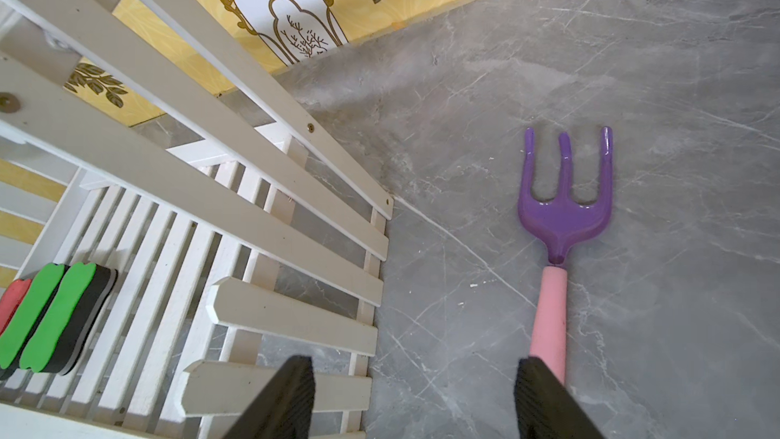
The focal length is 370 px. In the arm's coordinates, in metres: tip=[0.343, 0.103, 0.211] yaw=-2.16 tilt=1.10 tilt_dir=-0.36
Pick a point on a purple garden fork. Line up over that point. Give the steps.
Purple garden fork: pixel (566, 200)
Spot straight below the gripper: (527, 410)
Gap right in the image ≈ 0.055 m
Gap up in the image ≈ 0.137 m
Image right, in the arm's axes = (cos(yaw), sin(yaw)) = (cos(-2.16), sin(-2.16)) = (-0.556, -0.831)
Image up, in the arm's axes = (-sin(yaw), cos(yaw)) = (0.831, -0.556)
Move = gap right · image right + gap up · image up = 0.055 · (-0.556, -0.831) + 0.137 · (0.831, -0.556) = (0.083, -0.122) m
Goal = tip + move = (0.343, 0.103) + (0.083, -0.122) = (0.426, -0.019) m
Distance to move = √(0.083² + (-0.122)²) = 0.148 m
Already lined up (within 0.02 m)? 0.148 ≥ 0.02, so no
